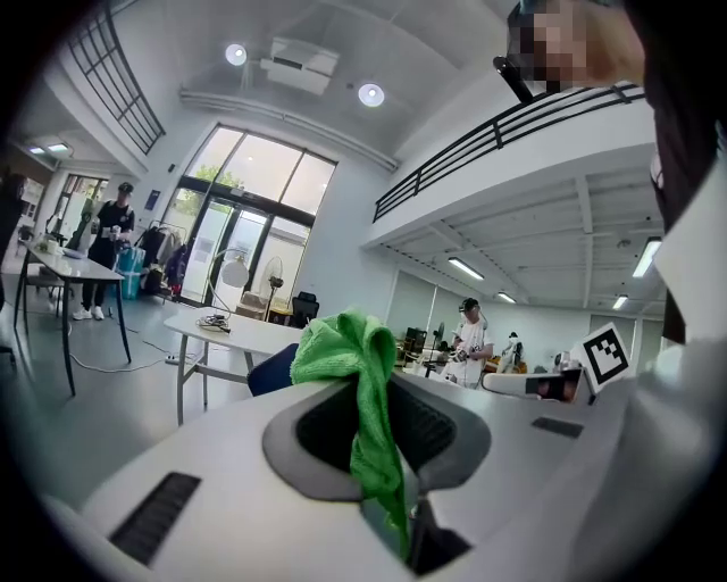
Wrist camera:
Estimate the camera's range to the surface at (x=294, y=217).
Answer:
About 3.56 m from the camera.
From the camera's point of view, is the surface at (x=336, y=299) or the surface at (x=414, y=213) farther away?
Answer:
The surface at (x=336, y=299) lies farther out.
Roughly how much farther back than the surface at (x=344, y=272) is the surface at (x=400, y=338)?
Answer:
By about 0.73 m.
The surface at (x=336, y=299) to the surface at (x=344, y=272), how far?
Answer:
Looks like 0.65 m.
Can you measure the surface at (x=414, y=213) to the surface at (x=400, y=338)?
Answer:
Somewhere around 3.36 m.
